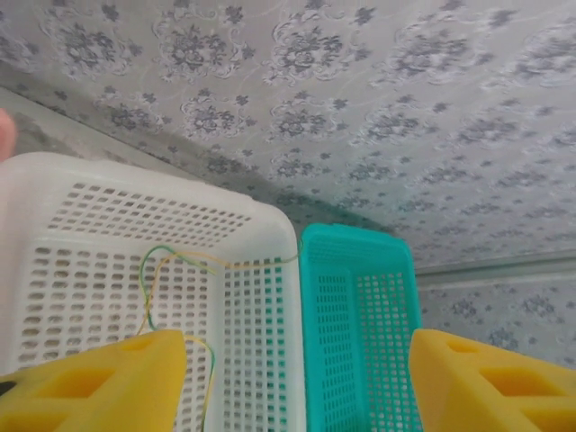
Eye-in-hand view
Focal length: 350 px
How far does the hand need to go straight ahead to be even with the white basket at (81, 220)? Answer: 19.8 cm.
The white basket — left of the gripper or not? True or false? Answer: true
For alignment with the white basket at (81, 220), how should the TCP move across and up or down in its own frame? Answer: Left 18.4 cm, down 6.1 cm.
